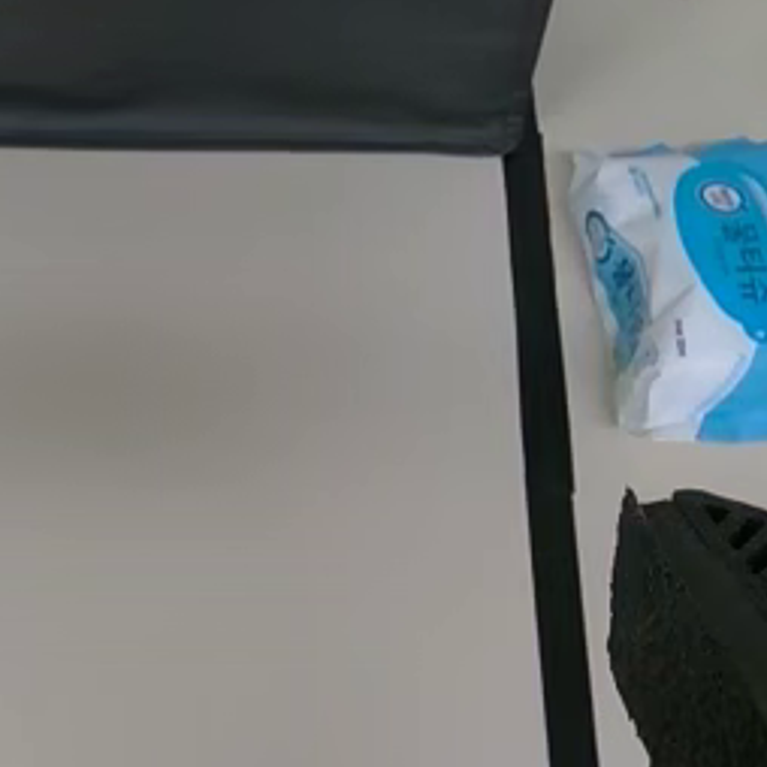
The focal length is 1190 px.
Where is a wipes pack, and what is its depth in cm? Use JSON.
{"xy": [717, 315], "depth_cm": 43.9}
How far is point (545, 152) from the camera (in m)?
0.540
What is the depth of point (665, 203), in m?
0.462
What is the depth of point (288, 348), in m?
0.494
